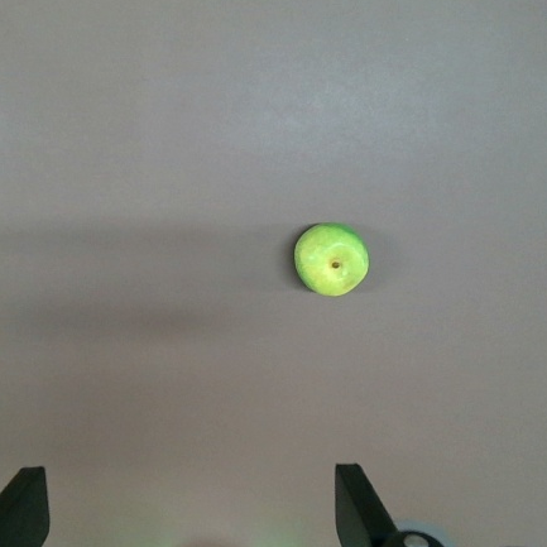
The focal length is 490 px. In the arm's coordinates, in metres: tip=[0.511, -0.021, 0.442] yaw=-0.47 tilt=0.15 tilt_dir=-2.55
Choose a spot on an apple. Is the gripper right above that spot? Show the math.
Apple: at (331, 259)
Spot straight below the gripper: (238, 254)
Offset right in the picture ≈ 0.102 m
Offset up in the picture ≈ 0.005 m
Picture right, in the arm's axes = (cos(yaw), sin(yaw)) = (cos(-0.47), sin(-0.47)) = (0.892, -0.453)
Picture up, in the arm's axes = (-sin(yaw), cos(yaw)) = (0.453, 0.892)
Move = offset right · picture right + offset up · picture up = 0.102 · (0.892, -0.453) + 0.005 · (0.453, 0.892) = (0.093, -0.042) m
New position = tip + move = (0.511, -0.021) + (0.093, -0.042) = (0.604, -0.063) m
Distance to move = √(0.093² + (-0.042)²) = 0.102 m
Lined up (within 0.02 m)? 0.102 ≥ 0.02, so no
